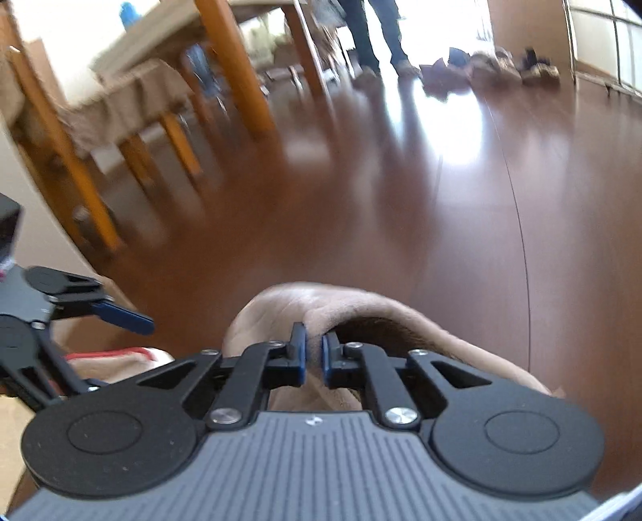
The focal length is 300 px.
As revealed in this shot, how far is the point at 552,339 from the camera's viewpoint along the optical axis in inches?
7.68

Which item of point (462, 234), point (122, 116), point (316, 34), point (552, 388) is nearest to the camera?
point (552, 388)

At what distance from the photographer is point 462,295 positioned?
0.874 ft

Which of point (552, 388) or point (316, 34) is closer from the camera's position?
point (552, 388)

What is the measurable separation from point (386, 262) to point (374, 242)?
0.132 ft

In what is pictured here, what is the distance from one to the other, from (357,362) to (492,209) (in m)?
0.349

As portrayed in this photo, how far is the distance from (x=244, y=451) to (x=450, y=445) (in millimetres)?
41

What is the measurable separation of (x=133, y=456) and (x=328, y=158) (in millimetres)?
631

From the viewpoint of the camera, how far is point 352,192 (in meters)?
0.472

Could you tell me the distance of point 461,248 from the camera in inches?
12.21

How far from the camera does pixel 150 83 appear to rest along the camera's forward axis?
26.55 inches

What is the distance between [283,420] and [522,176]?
0.488 m

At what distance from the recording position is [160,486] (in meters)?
0.036

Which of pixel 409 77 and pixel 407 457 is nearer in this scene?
pixel 407 457

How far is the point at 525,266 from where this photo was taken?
0.261m

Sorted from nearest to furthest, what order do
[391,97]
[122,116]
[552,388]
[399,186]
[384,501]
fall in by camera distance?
[384,501] → [552,388] → [399,186] → [122,116] → [391,97]

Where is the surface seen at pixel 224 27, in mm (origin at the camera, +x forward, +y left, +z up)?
(838, 340, 902)

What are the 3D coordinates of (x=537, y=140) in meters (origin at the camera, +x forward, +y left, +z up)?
(0.442, -0.452, 0.248)

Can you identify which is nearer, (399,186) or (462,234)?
(462,234)

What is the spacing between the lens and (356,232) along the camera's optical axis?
390 mm

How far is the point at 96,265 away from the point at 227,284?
505 millimetres

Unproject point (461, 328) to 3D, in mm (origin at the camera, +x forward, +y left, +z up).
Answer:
(243, -133, -59)

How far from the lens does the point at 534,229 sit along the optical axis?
291mm
